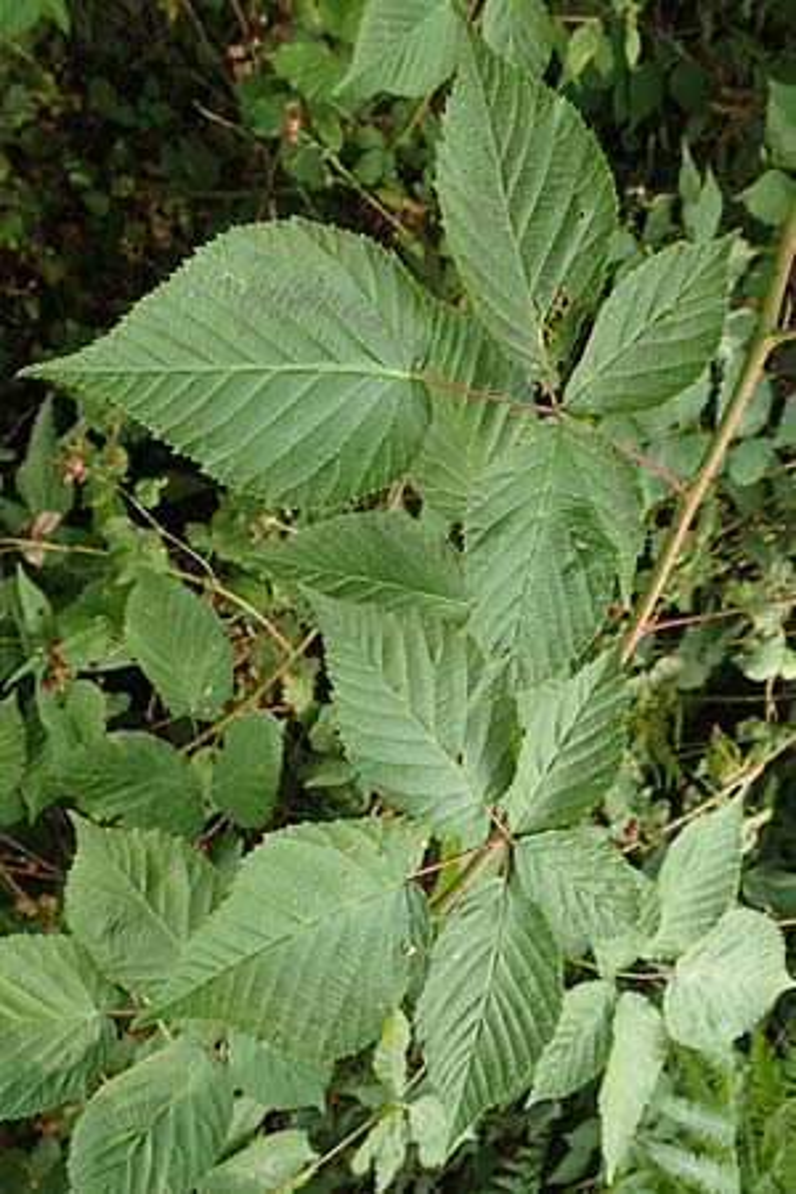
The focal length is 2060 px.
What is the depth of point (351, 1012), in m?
0.605
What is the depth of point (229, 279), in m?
0.552
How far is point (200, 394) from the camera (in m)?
0.551
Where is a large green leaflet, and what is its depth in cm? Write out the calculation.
Location: (271, 364)
Edge pixels: (27, 370), (415, 370)
Size in pixels = 415 - 27 = 388 px
Actual size ≈ 10.5 cm
Distance from the camera = focal length * actual size / size in pixels = 2060 * 10.5 / 388 = 55.7 cm
